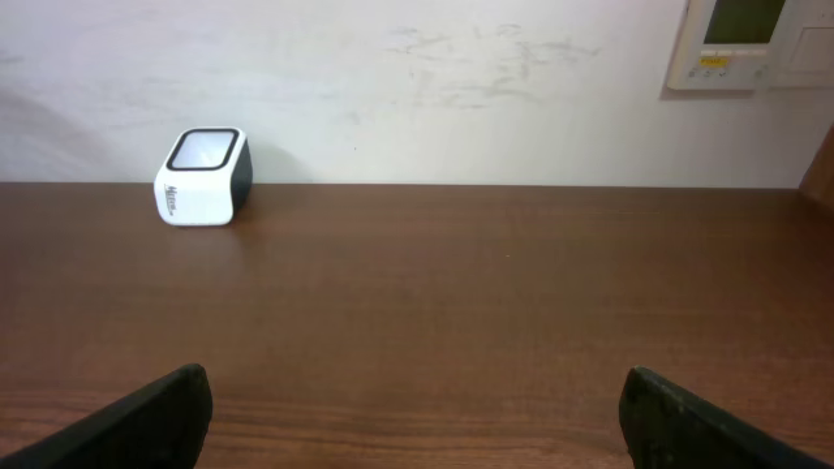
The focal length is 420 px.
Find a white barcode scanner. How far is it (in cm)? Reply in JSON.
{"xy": [203, 176], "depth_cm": 49.1}
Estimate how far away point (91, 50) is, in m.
0.552
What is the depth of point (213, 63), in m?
0.556
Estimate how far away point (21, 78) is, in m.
0.574
